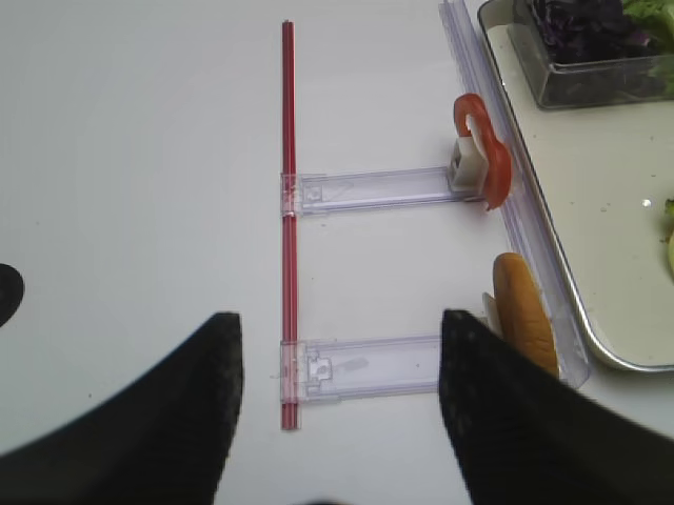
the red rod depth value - 31.9 cm
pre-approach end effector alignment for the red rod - left: 3.0 cm and down: 15.1 cm
